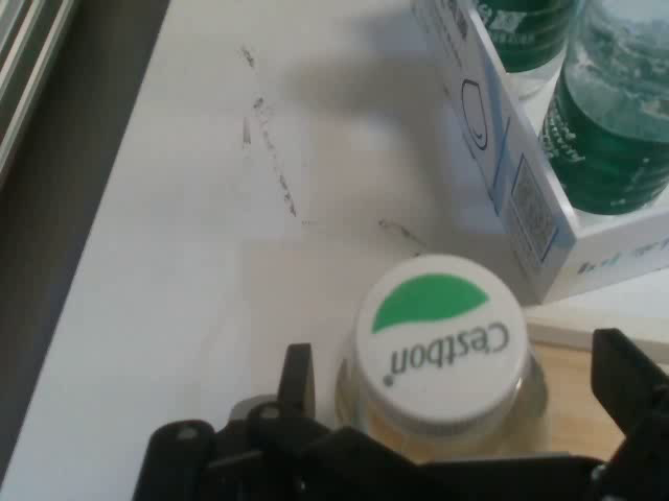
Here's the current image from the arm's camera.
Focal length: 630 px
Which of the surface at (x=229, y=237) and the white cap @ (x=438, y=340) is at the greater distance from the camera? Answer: the surface at (x=229, y=237)
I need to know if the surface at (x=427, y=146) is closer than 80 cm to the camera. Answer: yes
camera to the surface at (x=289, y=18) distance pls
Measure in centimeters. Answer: about 40 cm
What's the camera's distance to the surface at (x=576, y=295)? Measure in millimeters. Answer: about 308 mm
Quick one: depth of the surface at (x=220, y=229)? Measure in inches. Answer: about 14 in
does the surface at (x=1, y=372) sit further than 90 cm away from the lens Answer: no
